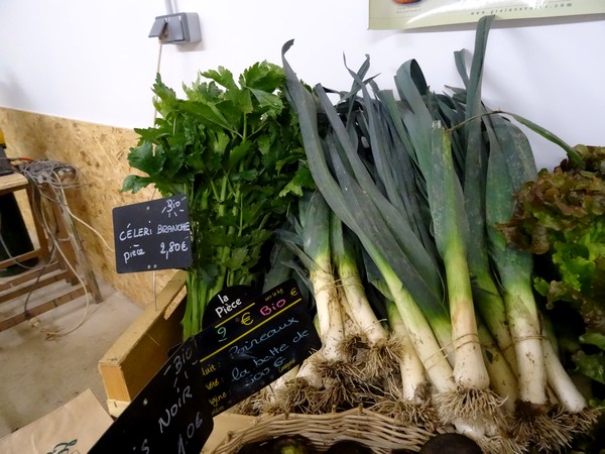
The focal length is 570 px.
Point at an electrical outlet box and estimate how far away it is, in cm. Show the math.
Pixel: (176, 28)
Opposite edges: (149, 31), (199, 27)
Apparent size = √((199 − 149)² + (31 − 27)²) = 50 px
Real size ≈ 10.4 cm
Depth = focal length × real size / apparent size = 570 × 10.4 / 50 = 118.6 cm
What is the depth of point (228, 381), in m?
0.745
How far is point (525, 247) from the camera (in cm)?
69.3
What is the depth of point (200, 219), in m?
0.843
